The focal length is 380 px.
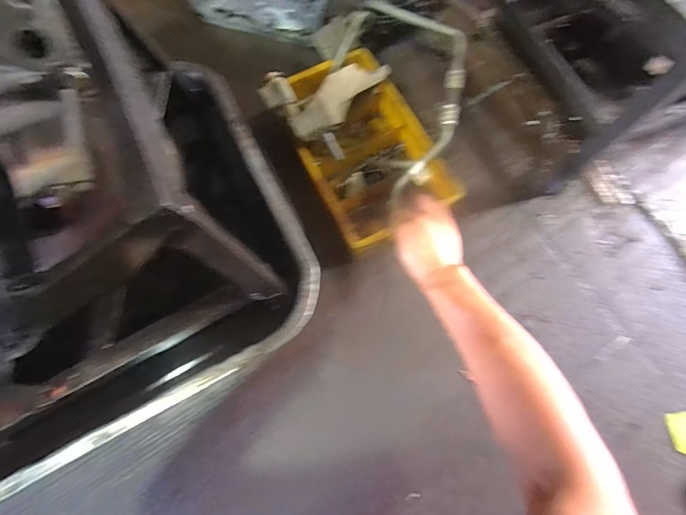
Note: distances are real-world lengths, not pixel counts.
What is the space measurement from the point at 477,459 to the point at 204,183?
27.72 inches

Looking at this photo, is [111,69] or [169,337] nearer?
[111,69]

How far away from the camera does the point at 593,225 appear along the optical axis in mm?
651

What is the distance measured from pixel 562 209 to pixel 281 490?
25.73 inches

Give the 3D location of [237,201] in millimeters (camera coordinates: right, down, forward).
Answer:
(-237, -131, 884)

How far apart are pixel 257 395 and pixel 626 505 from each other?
0.49 meters

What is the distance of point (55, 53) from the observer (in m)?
0.24

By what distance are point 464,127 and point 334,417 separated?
565mm

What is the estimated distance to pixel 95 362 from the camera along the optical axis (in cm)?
49.3

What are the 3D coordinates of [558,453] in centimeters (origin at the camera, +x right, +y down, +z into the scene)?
(16.8, 15.0, 29.7)

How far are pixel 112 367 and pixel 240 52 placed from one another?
657 millimetres

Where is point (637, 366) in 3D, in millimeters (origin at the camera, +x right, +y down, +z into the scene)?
(458, 167, 577)

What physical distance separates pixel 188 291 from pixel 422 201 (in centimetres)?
35.7

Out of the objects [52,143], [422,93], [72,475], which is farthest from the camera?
[422,93]

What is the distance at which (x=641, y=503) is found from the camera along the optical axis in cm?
52.9

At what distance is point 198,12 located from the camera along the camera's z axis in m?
0.84

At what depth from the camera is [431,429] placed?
592 mm

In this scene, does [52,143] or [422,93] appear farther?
[422,93]

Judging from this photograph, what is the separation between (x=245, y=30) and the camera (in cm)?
86.9

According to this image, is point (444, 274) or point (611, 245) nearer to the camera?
point (444, 274)

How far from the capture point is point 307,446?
60.4 centimetres

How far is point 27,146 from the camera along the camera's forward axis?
27.5cm

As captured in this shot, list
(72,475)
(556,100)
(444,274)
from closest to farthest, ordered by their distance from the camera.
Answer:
1. (444,274)
2. (72,475)
3. (556,100)
